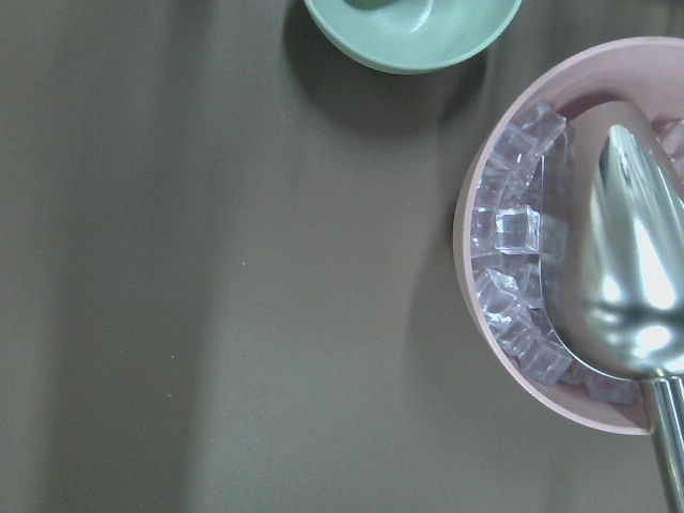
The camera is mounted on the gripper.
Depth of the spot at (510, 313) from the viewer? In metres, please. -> 0.270 m
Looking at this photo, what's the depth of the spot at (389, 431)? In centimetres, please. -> 32.9 cm
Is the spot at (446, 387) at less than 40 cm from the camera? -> Yep
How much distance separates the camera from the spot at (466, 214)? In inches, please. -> 9.2 in
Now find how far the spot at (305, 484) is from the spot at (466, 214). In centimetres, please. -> 21.0 cm
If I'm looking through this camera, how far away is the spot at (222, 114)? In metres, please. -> 0.314 m
